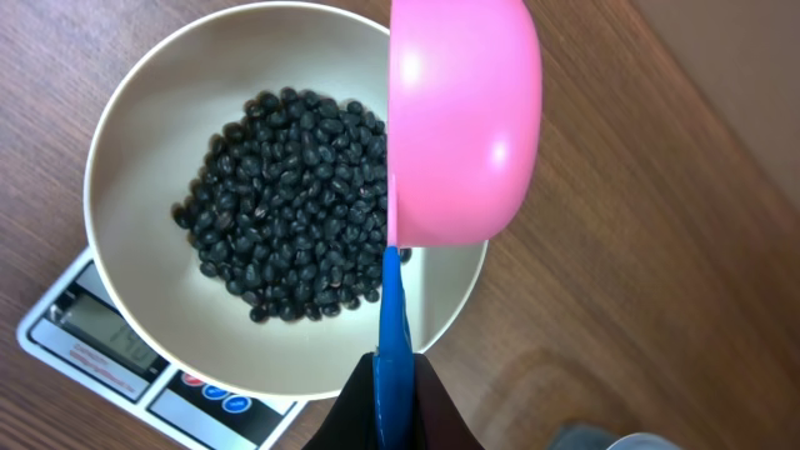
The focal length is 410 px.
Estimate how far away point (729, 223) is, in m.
0.389
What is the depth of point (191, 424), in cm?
23.7
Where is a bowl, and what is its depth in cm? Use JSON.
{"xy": [263, 45], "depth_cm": 18.6}
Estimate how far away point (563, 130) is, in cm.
33.2
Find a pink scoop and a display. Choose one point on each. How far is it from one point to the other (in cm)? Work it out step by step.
Pink scoop: at (465, 61), depth ≈ 9.2 cm
Display: at (90, 319), depth ≈ 22.0 cm
Difference in the image plane ≈ 20.4 cm
Depth difference = 22.0 - 9.2 = 12.8 cm
Total distance = √(difference in the image plane² + depth difference²) = √(20.4² + 12.8²) = 24.1 cm
